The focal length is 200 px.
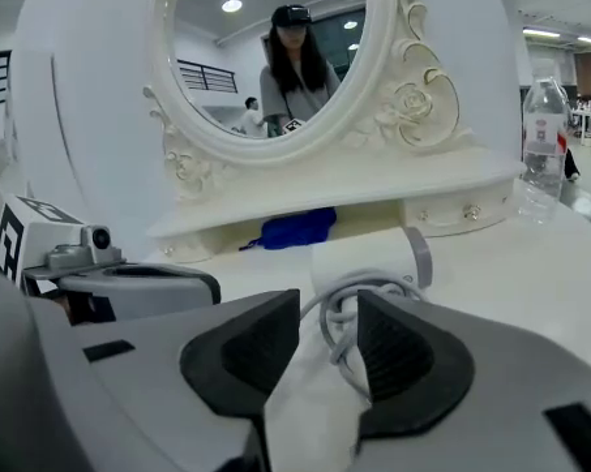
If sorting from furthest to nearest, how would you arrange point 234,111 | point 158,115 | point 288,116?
1. point 234,111
2. point 288,116
3. point 158,115

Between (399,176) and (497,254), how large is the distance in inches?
6.84

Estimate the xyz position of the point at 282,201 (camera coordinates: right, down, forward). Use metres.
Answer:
(-0.022, -0.055, 0.314)

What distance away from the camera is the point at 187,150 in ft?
1.341

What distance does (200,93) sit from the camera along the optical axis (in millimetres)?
3389

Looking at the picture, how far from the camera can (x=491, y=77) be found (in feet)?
0.549

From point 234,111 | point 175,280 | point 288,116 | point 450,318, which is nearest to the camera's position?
point 450,318

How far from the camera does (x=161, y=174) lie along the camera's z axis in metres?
0.476

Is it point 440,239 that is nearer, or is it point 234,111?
point 440,239

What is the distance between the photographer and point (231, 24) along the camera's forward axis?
2724mm

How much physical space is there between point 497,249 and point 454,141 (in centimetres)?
19.8

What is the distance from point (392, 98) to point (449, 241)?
0.797 ft

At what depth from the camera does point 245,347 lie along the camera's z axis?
0.078m

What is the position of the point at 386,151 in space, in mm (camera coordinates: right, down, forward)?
(159, -145, 298)

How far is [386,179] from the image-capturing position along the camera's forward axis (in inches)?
10.44

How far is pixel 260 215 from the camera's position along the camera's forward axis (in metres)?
0.311

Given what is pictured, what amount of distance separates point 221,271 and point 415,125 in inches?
17.00

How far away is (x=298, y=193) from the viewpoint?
1.084 feet

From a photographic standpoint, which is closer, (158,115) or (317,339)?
(317,339)

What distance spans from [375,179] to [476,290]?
20.9 cm

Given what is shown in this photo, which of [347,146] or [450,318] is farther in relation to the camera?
[347,146]

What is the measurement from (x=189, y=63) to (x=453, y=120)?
16.190 feet

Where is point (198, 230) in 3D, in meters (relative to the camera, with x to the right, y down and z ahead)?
(-0.189, -0.007, 0.379)
